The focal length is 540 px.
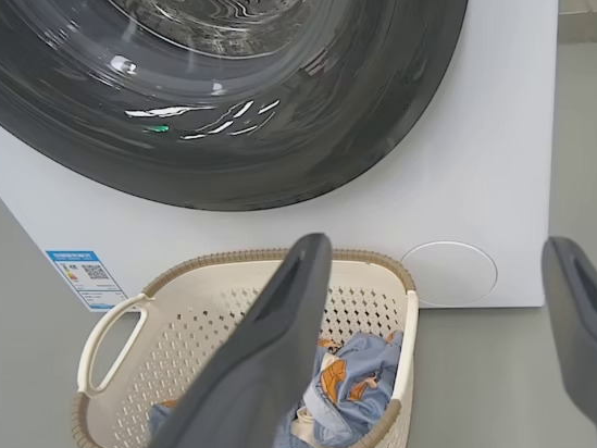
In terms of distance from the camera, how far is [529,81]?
1.302 ft

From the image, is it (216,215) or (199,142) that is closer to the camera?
(199,142)

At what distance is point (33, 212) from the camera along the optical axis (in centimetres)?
65.4

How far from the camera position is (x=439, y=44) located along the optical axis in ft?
1.15

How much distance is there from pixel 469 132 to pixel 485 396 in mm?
274

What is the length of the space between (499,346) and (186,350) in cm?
33.5

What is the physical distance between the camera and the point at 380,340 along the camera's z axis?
573 mm

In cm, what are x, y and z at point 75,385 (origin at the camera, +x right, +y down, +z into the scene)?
(-25.2, 18.4, 71.4)

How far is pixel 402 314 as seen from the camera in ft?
1.79

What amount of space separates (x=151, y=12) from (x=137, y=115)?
0.10 metres

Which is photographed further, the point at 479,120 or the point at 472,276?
the point at 472,276

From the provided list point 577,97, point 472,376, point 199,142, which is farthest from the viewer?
point 577,97

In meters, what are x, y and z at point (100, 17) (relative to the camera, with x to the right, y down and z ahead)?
(-0.176, -0.186, 0.511)

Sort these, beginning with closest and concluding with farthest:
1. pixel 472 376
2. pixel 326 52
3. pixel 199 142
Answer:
pixel 326 52 < pixel 199 142 < pixel 472 376

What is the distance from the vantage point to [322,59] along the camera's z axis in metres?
0.43

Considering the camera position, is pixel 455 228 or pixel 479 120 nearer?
pixel 479 120

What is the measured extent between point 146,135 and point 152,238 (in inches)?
6.52

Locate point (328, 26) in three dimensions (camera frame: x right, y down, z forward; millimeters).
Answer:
(23, -157, 422)

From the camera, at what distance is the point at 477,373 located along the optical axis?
559 mm

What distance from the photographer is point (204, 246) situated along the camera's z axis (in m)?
0.62

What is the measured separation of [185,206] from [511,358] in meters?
0.37

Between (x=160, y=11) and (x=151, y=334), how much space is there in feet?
1.02

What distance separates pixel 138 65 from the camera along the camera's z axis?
51.1 cm
